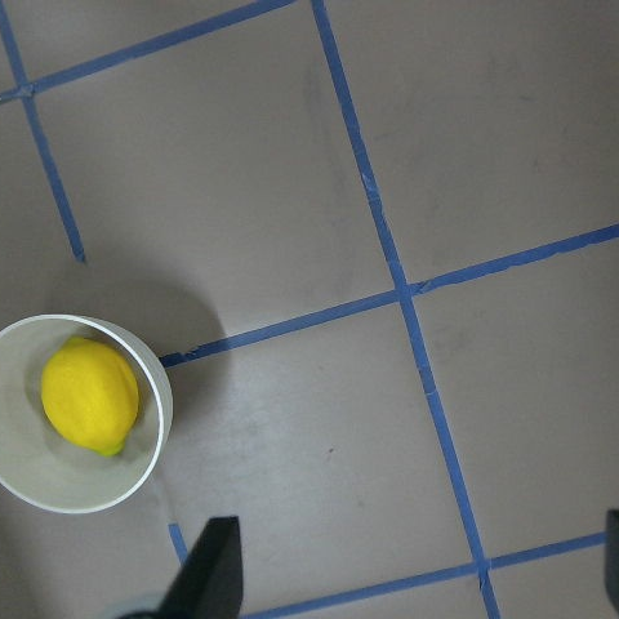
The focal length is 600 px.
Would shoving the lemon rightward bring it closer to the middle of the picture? Yes
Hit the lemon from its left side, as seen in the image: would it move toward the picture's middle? Yes
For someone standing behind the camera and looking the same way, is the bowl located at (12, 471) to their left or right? Left
